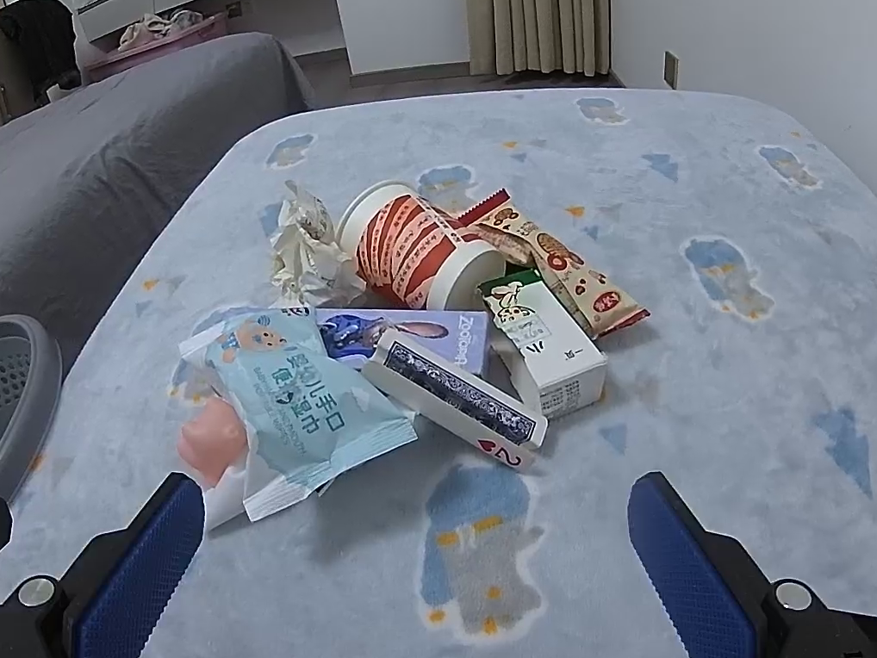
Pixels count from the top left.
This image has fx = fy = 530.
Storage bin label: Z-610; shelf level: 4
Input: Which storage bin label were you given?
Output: Bin Z-610.
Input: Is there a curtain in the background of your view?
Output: Yes, a beige curtain hangs at the back of the room.
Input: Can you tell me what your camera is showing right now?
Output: I see a small pile of everyday items, including a packet of wipes, a paper cup, snack wrappers and small boxes, on a soft patterned blue cover between two blue-padded gripper fingers.
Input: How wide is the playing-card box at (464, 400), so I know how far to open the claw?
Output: about 1.1 in
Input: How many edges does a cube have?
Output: A cube has twelve edges.
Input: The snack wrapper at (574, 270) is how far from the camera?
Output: about 11.1 in
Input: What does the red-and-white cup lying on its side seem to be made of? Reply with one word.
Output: Paper
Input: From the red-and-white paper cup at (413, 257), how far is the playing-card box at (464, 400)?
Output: about 3.5 in
